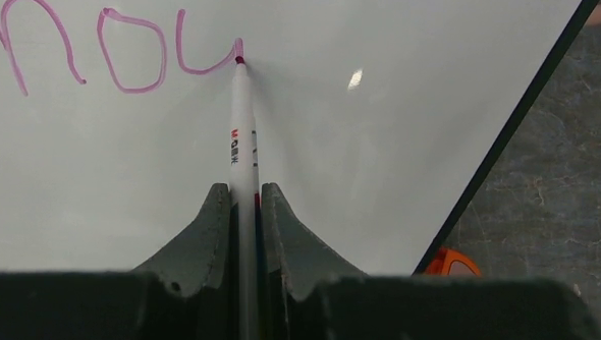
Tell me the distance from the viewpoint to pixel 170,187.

23.4 cm

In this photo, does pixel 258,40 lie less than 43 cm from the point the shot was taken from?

yes

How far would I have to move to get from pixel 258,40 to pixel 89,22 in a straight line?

7.2 cm

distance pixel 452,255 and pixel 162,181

22.0 cm

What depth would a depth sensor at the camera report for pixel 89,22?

17.3 cm

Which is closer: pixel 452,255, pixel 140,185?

pixel 140,185

